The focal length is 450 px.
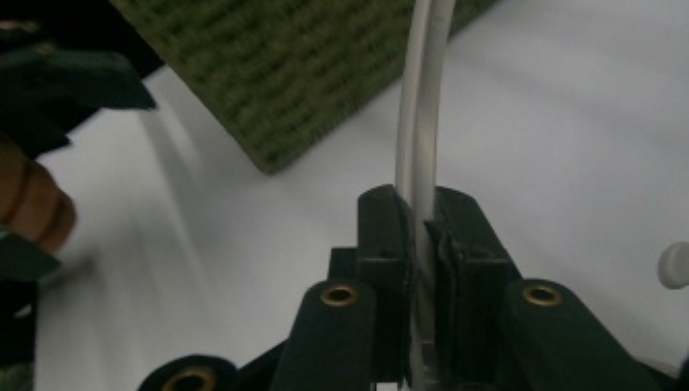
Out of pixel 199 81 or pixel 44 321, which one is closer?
pixel 199 81

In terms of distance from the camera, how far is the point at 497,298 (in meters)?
0.071

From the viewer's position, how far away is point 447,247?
0.261 ft

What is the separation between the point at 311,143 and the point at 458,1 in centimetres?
11.8

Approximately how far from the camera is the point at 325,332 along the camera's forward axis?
61 millimetres

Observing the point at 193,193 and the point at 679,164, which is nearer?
the point at 679,164

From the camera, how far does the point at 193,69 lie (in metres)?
0.213

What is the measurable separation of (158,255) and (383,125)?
0.148 m

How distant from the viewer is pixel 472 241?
0.077 metres

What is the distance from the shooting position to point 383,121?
0.248 m

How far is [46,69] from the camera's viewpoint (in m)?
0.202

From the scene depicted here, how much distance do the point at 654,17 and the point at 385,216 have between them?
0.680ft

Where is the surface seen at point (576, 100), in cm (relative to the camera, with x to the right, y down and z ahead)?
(10.6, -4.3, 19.8)

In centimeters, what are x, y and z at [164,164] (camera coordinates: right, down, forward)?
(-12.6, -2.2, 32.4)

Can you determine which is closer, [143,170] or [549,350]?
[549,350]

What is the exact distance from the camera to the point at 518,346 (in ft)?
0.199

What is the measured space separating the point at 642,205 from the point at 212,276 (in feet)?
0.636

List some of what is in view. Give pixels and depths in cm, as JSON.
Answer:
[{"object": "white bar", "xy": [423, 104], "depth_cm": 9.9}]
